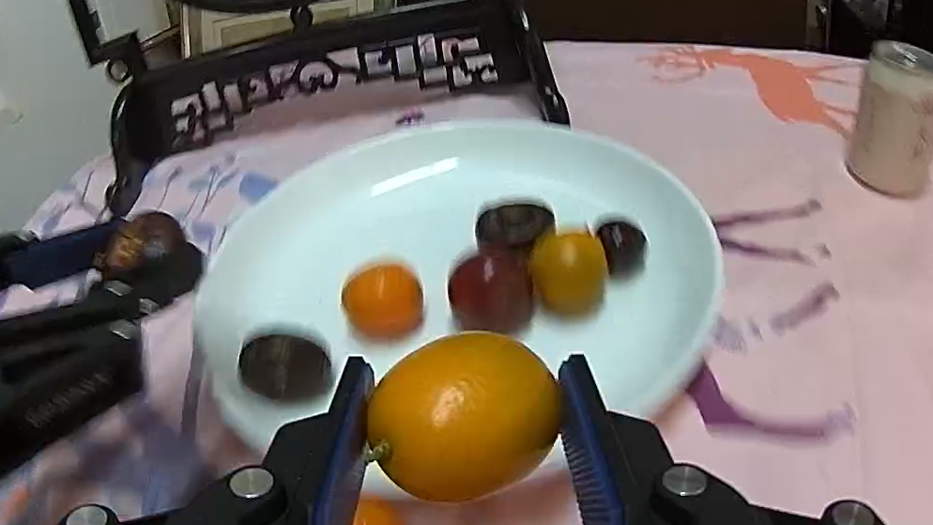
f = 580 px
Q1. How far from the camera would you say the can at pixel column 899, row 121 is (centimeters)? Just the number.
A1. 28

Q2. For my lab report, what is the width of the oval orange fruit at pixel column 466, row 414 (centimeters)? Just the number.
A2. 4

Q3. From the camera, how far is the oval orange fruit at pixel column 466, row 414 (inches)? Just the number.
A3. 4

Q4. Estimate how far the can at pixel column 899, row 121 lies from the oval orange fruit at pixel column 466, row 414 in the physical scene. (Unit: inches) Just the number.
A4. 13

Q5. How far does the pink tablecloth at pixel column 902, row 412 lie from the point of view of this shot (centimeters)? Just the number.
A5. 19

